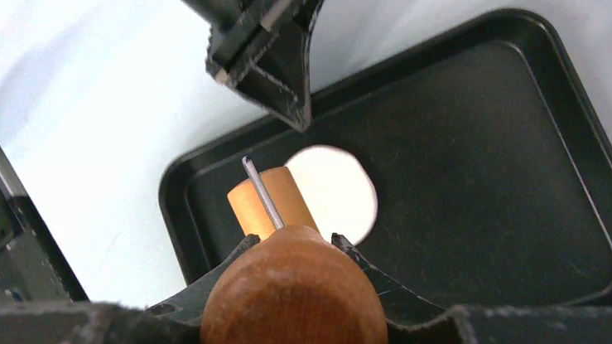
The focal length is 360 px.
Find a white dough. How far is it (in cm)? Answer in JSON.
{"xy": [330, 177], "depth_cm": 30.7}
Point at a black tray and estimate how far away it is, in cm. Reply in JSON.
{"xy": [465, 123], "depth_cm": 28.6}
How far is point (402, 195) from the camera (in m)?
0.30
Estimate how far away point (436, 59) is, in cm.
28.6
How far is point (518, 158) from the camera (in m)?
0.28
